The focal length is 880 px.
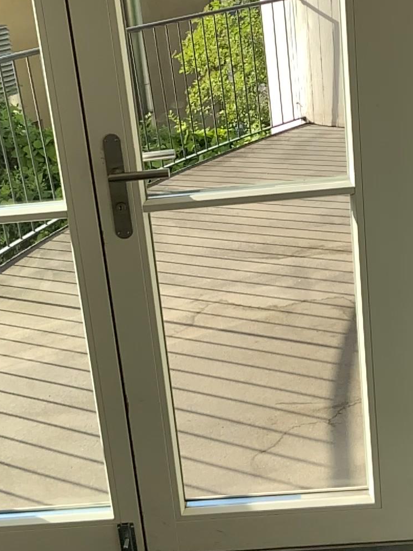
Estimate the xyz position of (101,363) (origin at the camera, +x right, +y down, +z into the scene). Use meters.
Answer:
(-0.24, 0.20, 2.04)

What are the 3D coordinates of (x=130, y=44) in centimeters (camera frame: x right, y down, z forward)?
(-16, -48, 183)

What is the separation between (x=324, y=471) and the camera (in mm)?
2691

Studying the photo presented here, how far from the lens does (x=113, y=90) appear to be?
1.82 m

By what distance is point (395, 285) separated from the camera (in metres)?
1.93

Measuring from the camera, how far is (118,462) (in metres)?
2.14

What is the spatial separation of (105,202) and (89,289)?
207mm

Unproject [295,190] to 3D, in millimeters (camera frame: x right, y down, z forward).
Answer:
(191, -183, 1879)

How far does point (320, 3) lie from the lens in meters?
1.76

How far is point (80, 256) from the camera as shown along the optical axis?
1962 mm

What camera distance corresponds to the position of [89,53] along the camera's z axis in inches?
70.5

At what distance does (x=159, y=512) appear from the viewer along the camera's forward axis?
218cm

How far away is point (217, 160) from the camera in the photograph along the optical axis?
206cm
